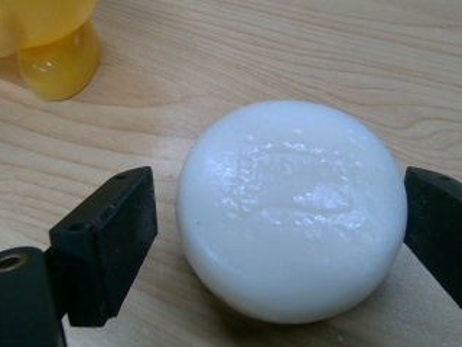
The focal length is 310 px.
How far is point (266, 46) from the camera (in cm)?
15.9
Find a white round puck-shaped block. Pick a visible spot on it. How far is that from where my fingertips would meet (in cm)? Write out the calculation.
Where the fingertips would meet: at (275, 197), depth ≈ 11.2 cm
White round puck-shaped block: at (292, 195), depth ≈ 7.3 cm
Ahead = object depth - fingertip depth = 7.3 - 11.2 = -3.9 cm
Right of the fingertips ≈ 0.1 cm
Down from the fingertips ≈ -0.3 cm
Straight-line distance = sqrt(ahead^2 + right^2 + down^2) = sqrt((-3.9)^2 + 0.1^2 + (-0.3)^2) = 3.9 cm
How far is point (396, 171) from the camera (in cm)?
8.0
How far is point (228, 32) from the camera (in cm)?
16.4
